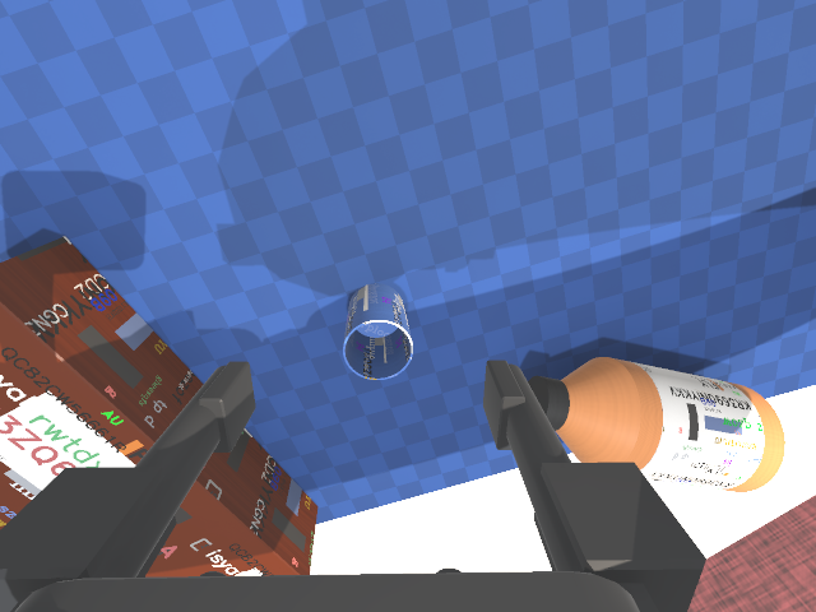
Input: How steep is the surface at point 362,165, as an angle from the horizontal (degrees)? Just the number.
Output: 0
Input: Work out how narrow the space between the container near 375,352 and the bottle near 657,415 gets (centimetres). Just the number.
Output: 8.3
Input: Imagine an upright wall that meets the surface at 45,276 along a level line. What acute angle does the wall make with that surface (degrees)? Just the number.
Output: 0
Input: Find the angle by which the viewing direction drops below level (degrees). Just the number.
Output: 64
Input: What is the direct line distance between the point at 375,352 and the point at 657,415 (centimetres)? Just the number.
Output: 15.4
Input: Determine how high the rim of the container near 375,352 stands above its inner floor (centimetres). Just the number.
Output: 4.0
